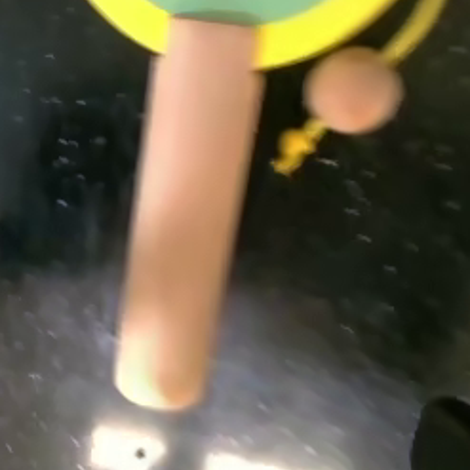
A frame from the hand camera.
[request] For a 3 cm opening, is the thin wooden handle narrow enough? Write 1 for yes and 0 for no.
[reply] 1
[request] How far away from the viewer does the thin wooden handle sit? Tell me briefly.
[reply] Around 7.9 cm.
